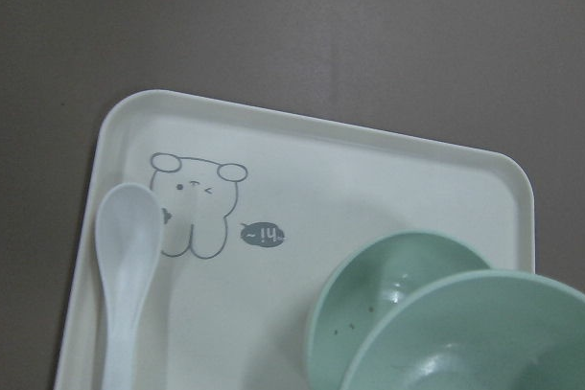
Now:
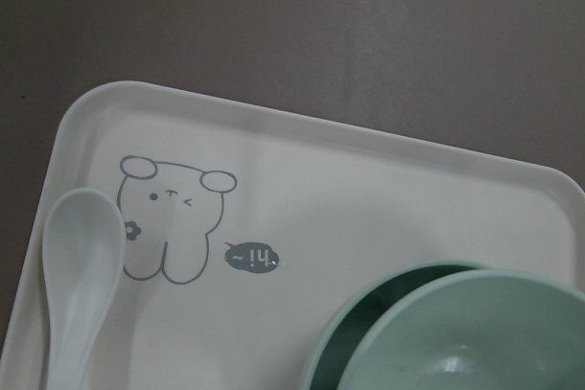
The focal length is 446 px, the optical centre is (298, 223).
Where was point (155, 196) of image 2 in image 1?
[181, 187]
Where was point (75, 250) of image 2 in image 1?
[122, 234]
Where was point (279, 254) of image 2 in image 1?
[284, 231]
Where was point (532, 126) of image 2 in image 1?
[485, 118]
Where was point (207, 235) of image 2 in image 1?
[225, 217]
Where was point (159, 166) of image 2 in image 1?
[183, 161]
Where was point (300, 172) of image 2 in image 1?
[298, 162]
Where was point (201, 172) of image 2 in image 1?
[218, 165]
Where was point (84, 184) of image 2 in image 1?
[122, 178]
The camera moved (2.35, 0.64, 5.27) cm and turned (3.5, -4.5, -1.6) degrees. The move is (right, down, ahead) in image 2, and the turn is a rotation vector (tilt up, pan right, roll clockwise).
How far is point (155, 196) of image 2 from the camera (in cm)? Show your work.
In image 1: (181, 187)
Lens distortion: small
With the camera's turn undone = (181, 187) rotated by (-3.5, 4.5, 1.6) degrees = (219, 212)
Parallax in x = 219 - 155 = 64 px
Pixels from centre = 219 - 298 = -79 px
Depth = (focal length × move right - pixels from centre × move ahead) / parallax = (446 × 2.35 - (-79) × 5.27) / 64 = (1048.1 - (-416.33)) / 64 = 1464.43 / 64 = 22.9 cm
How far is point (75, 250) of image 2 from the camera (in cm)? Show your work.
In image 1: (122, 234)
Lens distortion: small
With the camera's turn undone = (122, 234) rotated by (-3.5, 4.5, 1.6) degrees = (160, 256)
Parallax in x = 160 - 75 = 85 px
Pixels from centre = 160 - 298 = -138 px
Depth = (focal length × move right - pixels from centre × move ahead) / parallax = (446 × 2.35 - (-138) × 5.27) / 85 = (1048.1 - (-727.26)) / 85 = 1775.36 / 85 = 20.9 cm
